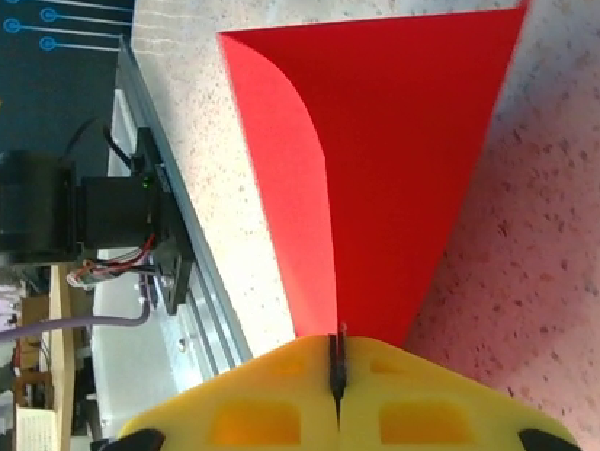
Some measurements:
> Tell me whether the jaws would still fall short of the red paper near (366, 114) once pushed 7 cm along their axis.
Nope.
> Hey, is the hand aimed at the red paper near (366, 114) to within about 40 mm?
Yep.
